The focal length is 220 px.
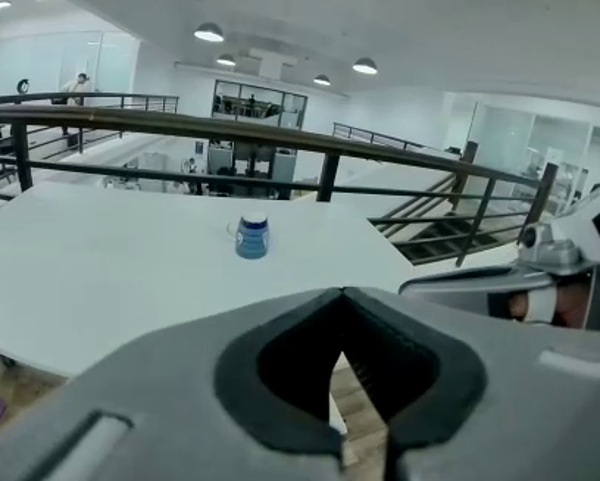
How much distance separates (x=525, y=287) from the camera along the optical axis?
0.10 m

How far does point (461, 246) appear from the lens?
5.582 ft

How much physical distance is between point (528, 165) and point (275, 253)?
553.4cm

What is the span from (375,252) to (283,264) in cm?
26.9

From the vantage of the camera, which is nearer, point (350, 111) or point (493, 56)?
point (493, 56)

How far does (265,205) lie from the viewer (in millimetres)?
781

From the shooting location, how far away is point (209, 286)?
445 mm

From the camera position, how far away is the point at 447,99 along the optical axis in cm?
344.2

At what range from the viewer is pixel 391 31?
9.346ft

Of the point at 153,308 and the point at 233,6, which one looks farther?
the point at 233,6

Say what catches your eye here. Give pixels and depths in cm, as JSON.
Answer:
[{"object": "cup", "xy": [252, 236], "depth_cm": 50.2}]

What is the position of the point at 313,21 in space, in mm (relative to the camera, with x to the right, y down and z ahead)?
(91, -4707, 3372)

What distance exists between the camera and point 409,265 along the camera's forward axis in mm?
577

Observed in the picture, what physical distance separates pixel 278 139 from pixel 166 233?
51.0cm

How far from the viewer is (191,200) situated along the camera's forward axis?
71.1cm

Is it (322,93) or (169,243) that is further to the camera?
(322,93)

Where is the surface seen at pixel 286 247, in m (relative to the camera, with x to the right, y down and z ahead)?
(-0.036, 0.019, 0.590)

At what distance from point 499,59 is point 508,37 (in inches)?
21.86
